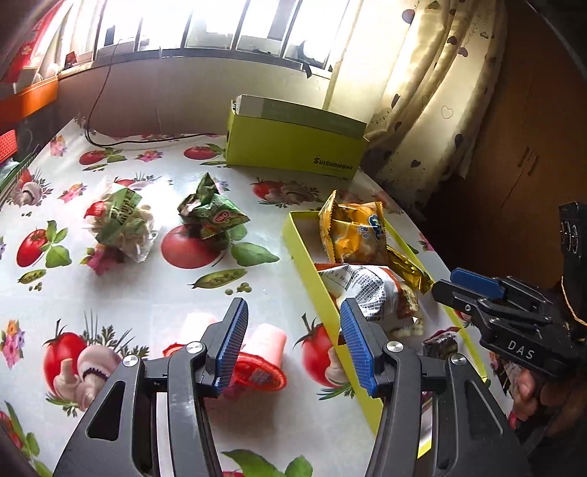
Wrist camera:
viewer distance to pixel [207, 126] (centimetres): 54.7
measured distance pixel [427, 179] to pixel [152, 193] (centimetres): 95.8
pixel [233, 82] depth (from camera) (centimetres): 48.5
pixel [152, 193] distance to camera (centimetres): 27.1
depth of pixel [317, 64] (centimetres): 51.5
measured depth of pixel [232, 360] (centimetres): 8.3
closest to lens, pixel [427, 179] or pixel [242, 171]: pixel [242, 171]
